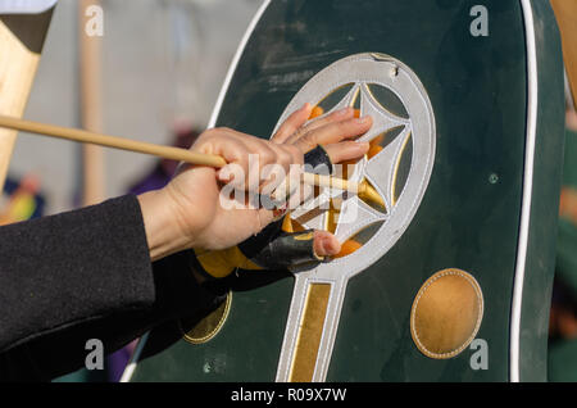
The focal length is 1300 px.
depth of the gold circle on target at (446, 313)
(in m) 1.188
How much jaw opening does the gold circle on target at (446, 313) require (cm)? 8.3
